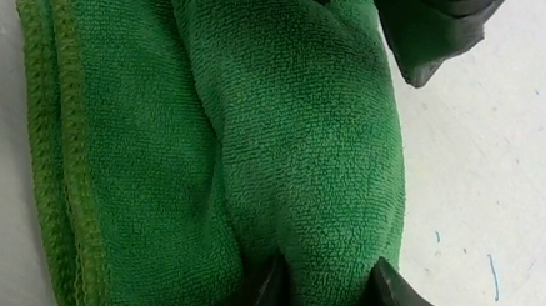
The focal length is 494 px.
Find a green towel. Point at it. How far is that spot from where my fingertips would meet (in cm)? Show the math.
Where the fingertips would meet: at (326, 269), depth ≈ 14.9 cm
Green towel: at (172, 153), depth ≈ 15.6 cm
Ahead = object depth - fingertip depth = 15.6 - 14.9 = 0.7 cm
Right of the fingertips ≈ -4.9 cm
Down from the fingertips ≈ -3.6 cm
Straight-line distance = sqrt(ahead^2 + right^2 + down^2) = sqrt(0.7^2 + (-4.9)^2 + (-3.6)^2) = 6.1 cm
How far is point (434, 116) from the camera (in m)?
0.23
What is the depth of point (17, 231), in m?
0.14
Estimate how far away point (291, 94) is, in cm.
13.6
